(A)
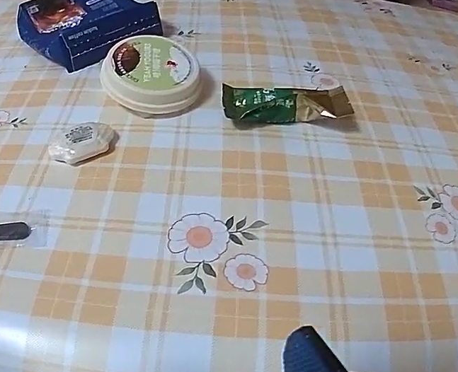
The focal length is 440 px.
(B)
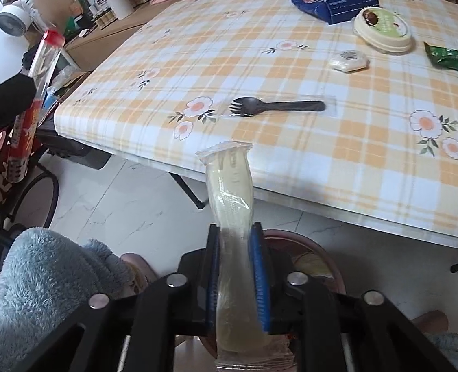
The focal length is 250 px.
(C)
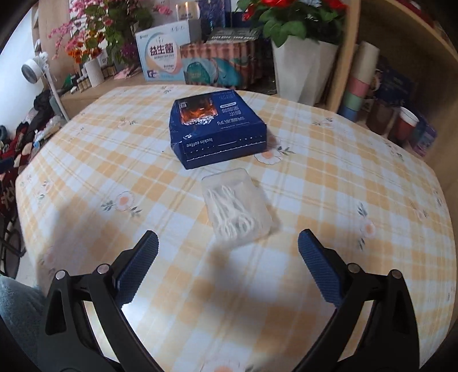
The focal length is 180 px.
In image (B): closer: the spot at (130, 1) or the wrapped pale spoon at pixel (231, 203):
the wrapped pale spoon at pixel (231, 203)
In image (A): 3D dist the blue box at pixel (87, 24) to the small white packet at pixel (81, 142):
160 mm
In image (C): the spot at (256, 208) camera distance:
187 mm
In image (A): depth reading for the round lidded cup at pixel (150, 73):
357 mm
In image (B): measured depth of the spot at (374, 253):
577 mm
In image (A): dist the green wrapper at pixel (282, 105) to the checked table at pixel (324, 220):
106 mm
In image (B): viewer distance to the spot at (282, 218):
721 mm
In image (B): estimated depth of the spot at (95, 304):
66 mm
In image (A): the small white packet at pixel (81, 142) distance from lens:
317 mm
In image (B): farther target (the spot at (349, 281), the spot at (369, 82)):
the spot at (349, 281)
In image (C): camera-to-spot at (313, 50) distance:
270 mm
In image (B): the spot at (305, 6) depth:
352 mm
